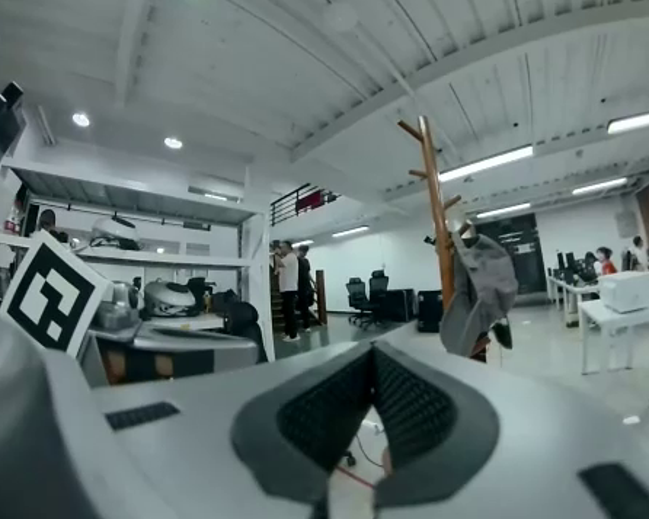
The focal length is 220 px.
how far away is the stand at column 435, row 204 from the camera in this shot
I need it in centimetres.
That's 49 cm.
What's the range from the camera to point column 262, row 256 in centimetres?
Approximately 189 cm.
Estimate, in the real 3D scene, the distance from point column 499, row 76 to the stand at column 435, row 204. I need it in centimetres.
That's roughly 194 cm.
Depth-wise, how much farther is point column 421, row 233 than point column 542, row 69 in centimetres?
Around 352 cm deeper.
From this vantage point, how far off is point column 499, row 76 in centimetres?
It's about 110 cm away.
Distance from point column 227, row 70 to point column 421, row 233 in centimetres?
About 428 cm apart.
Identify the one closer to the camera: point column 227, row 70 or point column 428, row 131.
Point column 428, row 131.
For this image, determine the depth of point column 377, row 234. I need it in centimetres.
Close to 509 cm.
